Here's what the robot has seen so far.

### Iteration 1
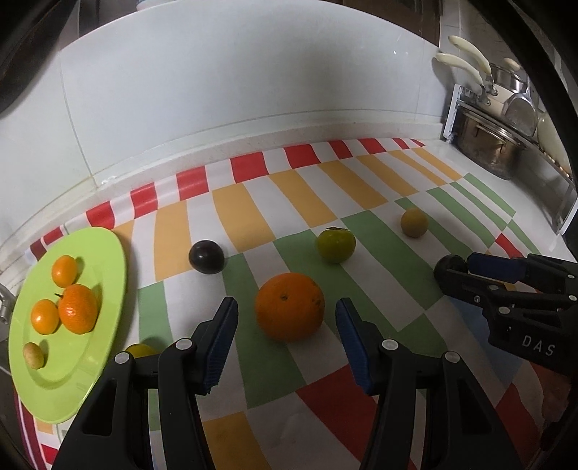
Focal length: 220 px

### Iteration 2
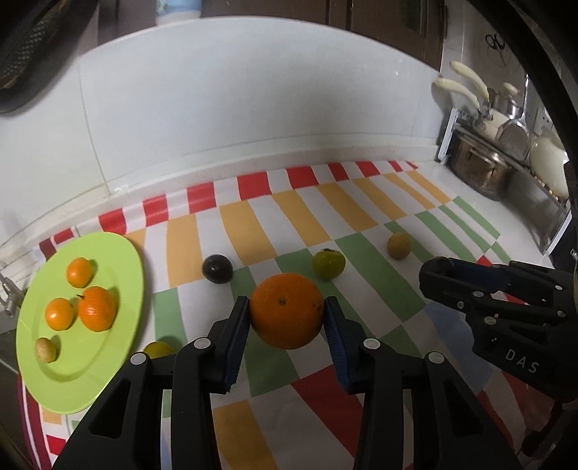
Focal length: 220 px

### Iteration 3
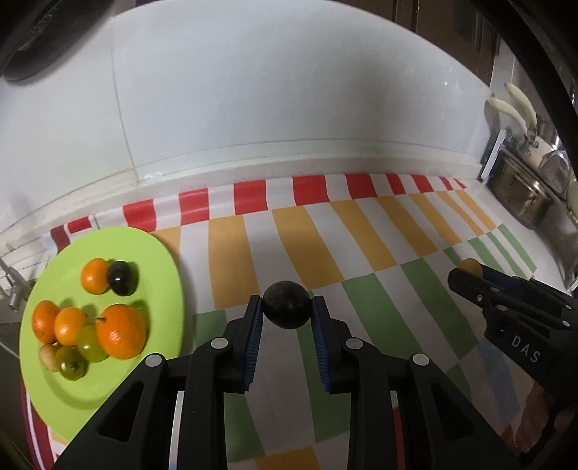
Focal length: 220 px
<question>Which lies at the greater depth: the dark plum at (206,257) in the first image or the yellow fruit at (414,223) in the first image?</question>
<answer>The yellow fruit</answer>
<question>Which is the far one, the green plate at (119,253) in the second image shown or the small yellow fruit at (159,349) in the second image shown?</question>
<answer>The green plate</answer>
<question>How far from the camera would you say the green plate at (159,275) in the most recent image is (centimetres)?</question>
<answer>Approx. 16.1 centimeters</answer>
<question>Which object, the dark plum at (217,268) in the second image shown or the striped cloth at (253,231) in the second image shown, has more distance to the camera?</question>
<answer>The striped cloth</answer>
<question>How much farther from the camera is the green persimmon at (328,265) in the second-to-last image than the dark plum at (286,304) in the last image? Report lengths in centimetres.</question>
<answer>8.0 centimeters</answer>
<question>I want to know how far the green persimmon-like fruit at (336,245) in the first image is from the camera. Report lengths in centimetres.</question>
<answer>Approx. 16.0 centimeters</answer>
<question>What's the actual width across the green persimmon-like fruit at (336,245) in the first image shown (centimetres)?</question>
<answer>Approx. 3.0 centimeters</answer>
